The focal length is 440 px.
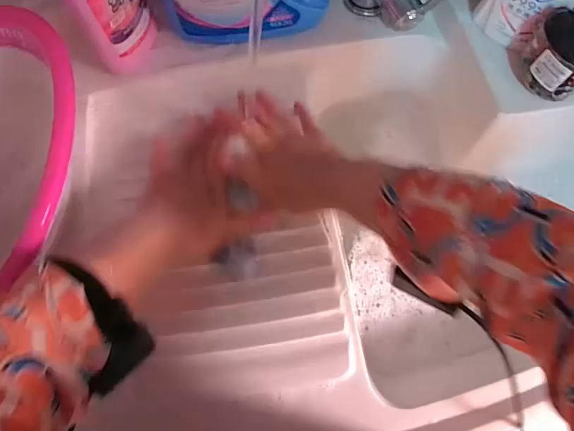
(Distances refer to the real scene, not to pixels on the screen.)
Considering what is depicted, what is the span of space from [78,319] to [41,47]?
0.875ft

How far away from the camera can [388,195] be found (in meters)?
0.297

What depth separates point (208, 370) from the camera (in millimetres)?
379

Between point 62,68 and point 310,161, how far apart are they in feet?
0.789

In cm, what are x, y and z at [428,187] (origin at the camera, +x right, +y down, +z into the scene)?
(9.5, -1.9, 28.1)

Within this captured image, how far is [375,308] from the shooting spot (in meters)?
0.502

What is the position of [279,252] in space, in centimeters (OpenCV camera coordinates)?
(-0.7, 3.5, 40.4)

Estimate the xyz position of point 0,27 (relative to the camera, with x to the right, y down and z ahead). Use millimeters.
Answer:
(-308, -194, 356)

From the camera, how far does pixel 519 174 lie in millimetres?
499

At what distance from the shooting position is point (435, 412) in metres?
0.356

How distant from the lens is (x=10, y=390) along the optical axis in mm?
184

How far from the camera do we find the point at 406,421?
35.9 centimetres

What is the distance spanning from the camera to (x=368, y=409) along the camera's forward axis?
36.5 centimetres

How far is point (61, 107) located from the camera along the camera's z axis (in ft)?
1.050
